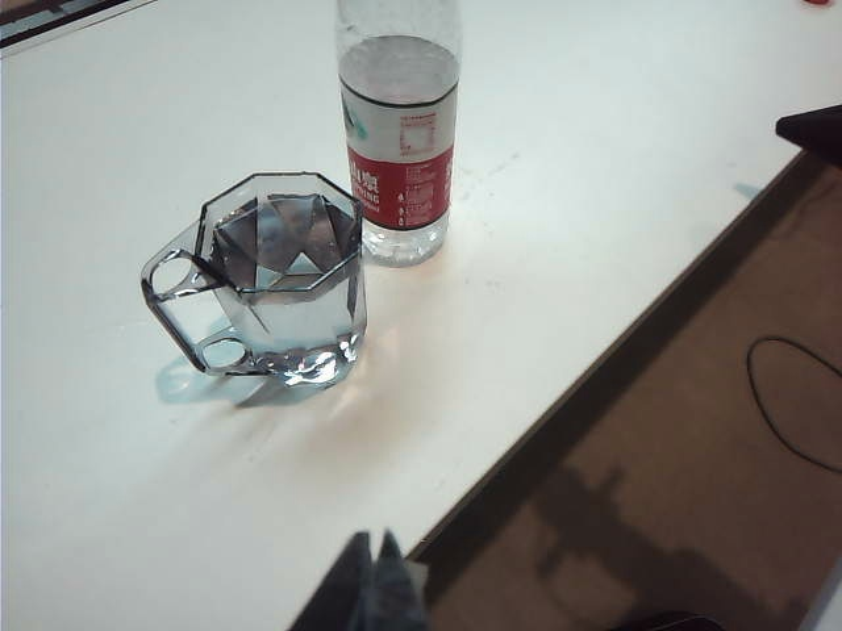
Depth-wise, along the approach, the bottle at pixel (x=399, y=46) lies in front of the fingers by 24.8 cm.
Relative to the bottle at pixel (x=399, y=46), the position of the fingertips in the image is lower.
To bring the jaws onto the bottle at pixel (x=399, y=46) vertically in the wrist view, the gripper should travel 5.4 cm up.
